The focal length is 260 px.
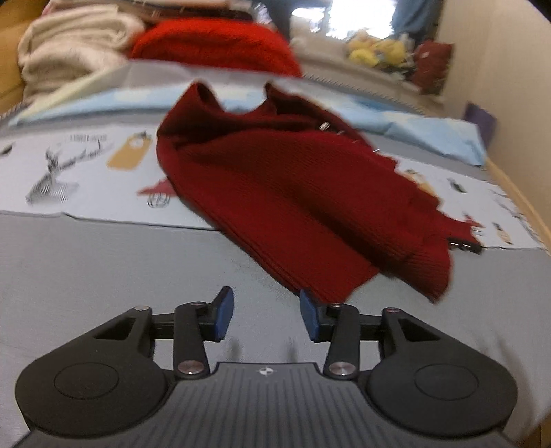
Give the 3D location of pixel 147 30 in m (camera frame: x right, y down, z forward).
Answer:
(-0.428, -0.701, 0.612)

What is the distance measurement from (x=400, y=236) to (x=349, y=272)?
83mm

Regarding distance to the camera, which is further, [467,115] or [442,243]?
[467,115]

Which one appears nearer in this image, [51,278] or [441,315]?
[51,278]

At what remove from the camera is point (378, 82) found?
116.8 centimetres

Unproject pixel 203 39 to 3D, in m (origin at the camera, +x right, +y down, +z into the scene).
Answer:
(-0.202, -0.580, 0.596)

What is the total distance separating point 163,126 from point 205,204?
0.727 feet

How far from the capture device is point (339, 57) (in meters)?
1.088

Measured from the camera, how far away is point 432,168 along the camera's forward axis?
57.8 cm

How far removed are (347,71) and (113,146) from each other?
122.9 cm

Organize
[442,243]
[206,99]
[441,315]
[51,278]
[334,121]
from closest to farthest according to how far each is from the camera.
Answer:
[51,278] → [441,315] → [442,243] → [206,99] → [334,121]

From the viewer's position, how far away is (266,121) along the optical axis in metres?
0.406

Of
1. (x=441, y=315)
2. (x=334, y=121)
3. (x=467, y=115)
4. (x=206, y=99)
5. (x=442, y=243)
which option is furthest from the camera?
(x=467, y=115)

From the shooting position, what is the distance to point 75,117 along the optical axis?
1.732ft

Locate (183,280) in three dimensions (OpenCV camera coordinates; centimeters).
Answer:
(-9.3, 5.2, 26.2)

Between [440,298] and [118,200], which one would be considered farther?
[118,200]

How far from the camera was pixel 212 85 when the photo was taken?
69.6 cm

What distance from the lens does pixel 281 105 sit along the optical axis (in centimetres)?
50.1

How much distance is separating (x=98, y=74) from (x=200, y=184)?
638 millimetres

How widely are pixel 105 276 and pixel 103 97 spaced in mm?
649

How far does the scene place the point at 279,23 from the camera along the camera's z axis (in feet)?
2.471

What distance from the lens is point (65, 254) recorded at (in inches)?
9.74

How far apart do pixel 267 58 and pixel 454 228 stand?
69.8 centimetres
